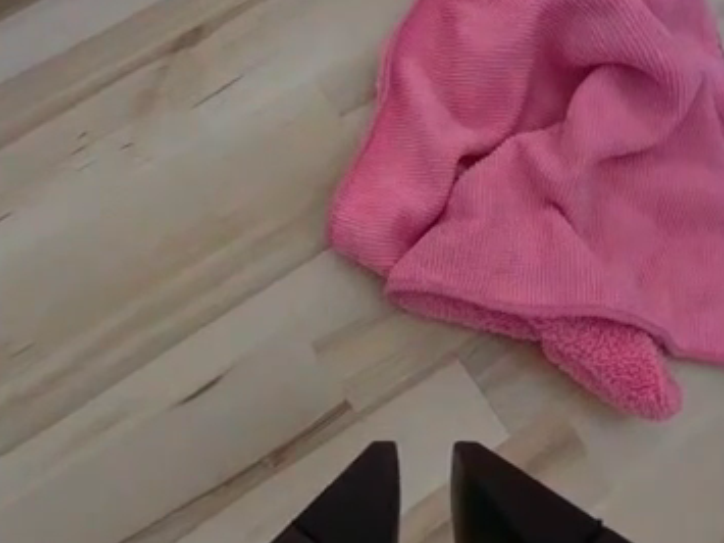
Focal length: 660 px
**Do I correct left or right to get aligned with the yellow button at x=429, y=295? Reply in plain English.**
There isn't a yellow button in this view.

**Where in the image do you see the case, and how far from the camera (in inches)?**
I don't see the case anywhere in the frame.

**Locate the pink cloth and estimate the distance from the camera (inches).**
x=576, y=172, 11 inches

